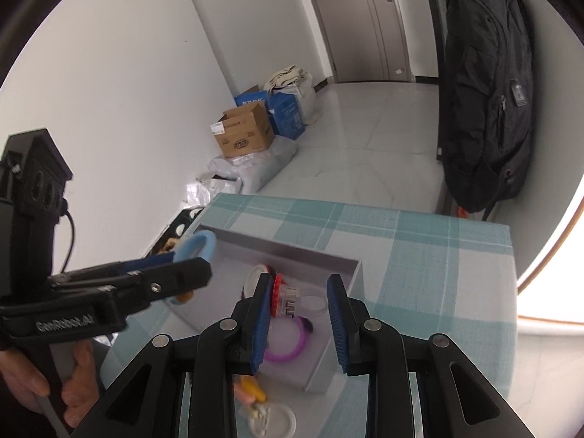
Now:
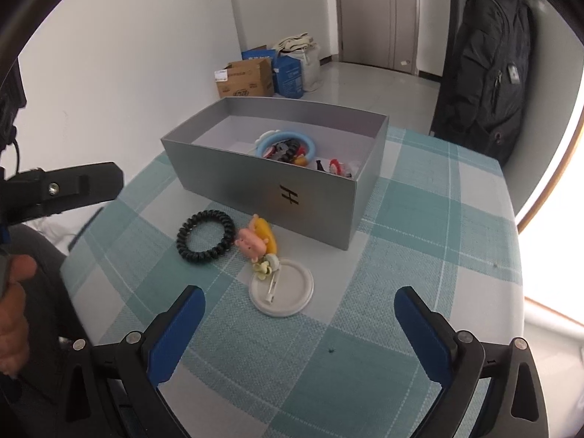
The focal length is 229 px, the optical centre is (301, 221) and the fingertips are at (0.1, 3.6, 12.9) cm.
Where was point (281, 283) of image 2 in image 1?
[270, 423]
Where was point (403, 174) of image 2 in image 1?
[392, 290]
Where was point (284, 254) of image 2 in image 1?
[272, 397]
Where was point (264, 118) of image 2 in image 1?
[251, 249]
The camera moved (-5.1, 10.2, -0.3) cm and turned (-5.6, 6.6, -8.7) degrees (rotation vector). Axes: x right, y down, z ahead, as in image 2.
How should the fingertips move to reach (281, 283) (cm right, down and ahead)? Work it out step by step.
In image 1: (270, 423)
Lens distortion: too large to triangulate
Depth ≈ 14.4 cm
Right of the camera = (x − centre x) × depth ÷ focal length = (281 − 301) × 14.4 ÷ 229 = -1.3 cm
Down from the camera = (y − centre y) × depth ÷ focal length = (283 − 221) × 14.4 ÷ 229 = 3.9 cm
Offset = (right, down, depth) − fingertips = (-1.3, 3.9, 14.4) − (0.1, 3.6, 12.9) = (-1.4, 0.3, 1.5) cm
Between the fingers? maybe
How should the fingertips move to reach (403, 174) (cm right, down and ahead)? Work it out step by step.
In image 1: (392, 290)
Lens distortion: too large to triangulate
Depth ≈ 20.6 cm
Right of the camera ≈ 10.1 cm
Down from the camera ≈ -4.6 cm
Offset = (right, down, depth) − fingertips = (10.1, -4.6, 20.6) − (0.1, 3.6, 12.9) = (10.0, -8.2, 7.7) cm
Between the fingers? no
